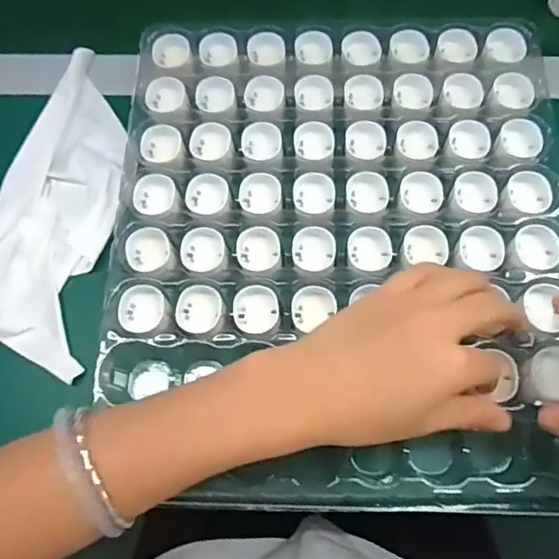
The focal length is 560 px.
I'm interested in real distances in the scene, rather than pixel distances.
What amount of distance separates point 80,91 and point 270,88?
6.10 inches

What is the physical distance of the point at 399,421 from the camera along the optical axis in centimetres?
27.3

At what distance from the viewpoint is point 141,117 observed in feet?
1.293

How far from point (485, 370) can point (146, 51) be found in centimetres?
32.4

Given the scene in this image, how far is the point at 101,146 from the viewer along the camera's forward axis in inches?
16.83

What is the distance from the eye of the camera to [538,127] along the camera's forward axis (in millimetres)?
369

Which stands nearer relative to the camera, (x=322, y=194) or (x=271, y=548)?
(x=322, y=194)

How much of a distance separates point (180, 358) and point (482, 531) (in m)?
0.355

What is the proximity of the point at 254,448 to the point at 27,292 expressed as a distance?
0.709ft

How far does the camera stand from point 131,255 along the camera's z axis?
14.62 inches

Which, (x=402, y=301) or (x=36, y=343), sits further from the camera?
(x=36, y=343)

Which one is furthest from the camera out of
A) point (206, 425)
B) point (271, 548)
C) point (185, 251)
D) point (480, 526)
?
point (480, 526)

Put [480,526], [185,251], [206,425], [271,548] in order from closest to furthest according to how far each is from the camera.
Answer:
[206,425], [185,251], [271,548], [480,526]

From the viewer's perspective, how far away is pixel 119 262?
0.366 meters

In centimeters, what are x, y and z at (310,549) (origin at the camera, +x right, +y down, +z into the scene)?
(2.4, 20.7, 44.1)

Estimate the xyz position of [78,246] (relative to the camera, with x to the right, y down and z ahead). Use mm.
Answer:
(-143, -24, 403)

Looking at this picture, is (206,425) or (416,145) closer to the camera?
(206,425)

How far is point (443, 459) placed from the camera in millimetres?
347

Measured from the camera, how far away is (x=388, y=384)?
274 millimetres

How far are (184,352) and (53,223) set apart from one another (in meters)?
0.142

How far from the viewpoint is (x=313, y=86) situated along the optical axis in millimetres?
398

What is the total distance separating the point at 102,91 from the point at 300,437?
1.084 feet

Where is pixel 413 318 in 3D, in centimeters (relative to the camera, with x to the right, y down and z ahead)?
(6.9, 2.0, 28.4)
